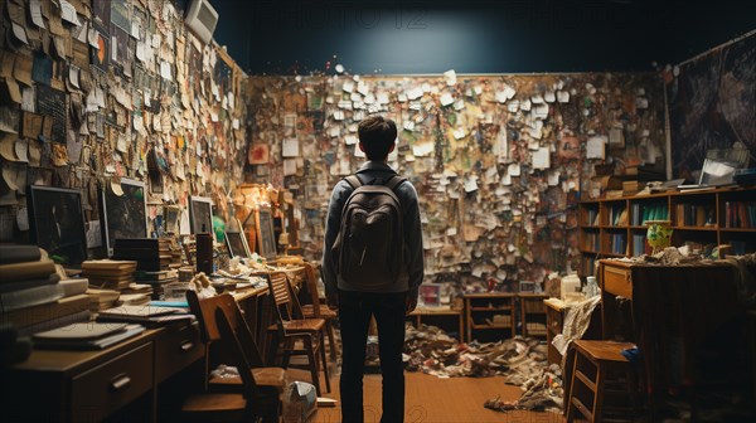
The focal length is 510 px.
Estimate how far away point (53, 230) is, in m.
2.28
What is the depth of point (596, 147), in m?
5.62
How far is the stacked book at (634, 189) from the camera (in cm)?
494.1
